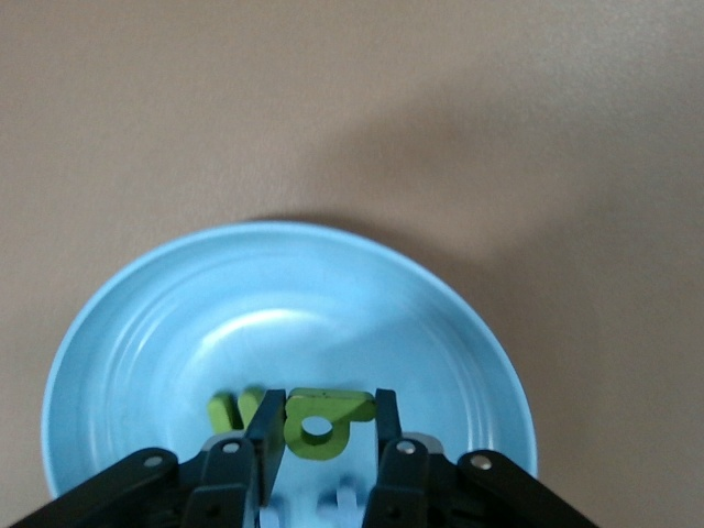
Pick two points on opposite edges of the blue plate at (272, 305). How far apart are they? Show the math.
Actual size ≈ 17.2 cm
Edge pixels: (54, 363), (499, 344)
Apparent size = √((499 - 54)² + (363 - 344)²) = 445 px
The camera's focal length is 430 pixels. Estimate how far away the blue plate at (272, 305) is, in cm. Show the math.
Distance = focal length · actual size / apparent size = 430 · 17.2 / 445 = 16.6 cm
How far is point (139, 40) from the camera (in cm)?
16.8
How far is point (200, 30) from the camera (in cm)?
16.6
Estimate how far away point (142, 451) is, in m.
0.11
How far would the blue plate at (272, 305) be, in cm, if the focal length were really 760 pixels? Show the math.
Distance = focal length · actual size / apparent size = 760 · 17.2 / 445 = 29.4 cm
